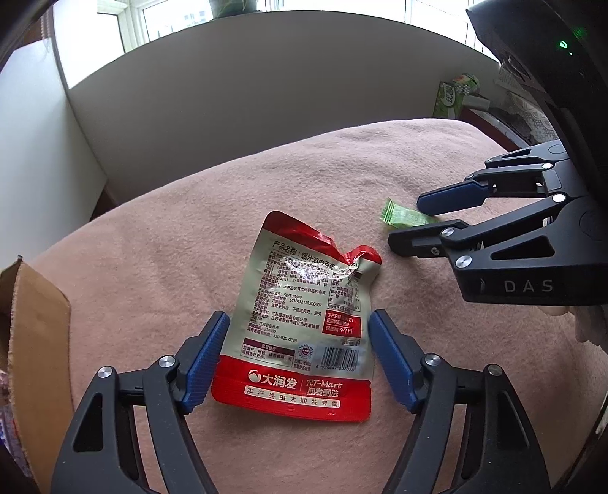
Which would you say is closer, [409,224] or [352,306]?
[352,306]

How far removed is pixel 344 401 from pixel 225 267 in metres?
0.100

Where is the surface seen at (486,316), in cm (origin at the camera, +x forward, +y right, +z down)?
(10.8, 11.8, 4.0)

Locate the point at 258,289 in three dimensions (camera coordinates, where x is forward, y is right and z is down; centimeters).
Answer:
(11.4, -2.0, 1.8)

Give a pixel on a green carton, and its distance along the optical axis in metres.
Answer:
(452, 99), 0.529 metres

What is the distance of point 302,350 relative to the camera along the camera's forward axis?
0.336 feet

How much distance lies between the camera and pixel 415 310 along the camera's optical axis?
0.116 metres

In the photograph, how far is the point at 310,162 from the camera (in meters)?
0.187

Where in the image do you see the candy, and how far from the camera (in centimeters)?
(402,216), 14.6 centimeters

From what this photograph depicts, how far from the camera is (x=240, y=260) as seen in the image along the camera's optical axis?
0.139 m

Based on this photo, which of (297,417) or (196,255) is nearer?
(297,417)

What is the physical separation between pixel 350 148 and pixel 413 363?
0.613ft

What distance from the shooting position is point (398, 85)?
530 millimetres

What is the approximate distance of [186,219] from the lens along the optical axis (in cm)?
16.2

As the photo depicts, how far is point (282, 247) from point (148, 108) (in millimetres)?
561

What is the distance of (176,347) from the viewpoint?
10.9 centimetres

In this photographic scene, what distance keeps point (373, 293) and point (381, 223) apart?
0.051 m

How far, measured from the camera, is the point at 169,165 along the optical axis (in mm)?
537

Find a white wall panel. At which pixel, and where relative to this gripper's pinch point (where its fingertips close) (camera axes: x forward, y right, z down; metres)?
[265,95], offset (0.348, -0.083, -0.422)

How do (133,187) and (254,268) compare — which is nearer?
(254,268)

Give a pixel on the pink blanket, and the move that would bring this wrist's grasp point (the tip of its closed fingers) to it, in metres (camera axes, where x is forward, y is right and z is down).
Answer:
(189,227), offset (0.026, -0.080, -0.053)
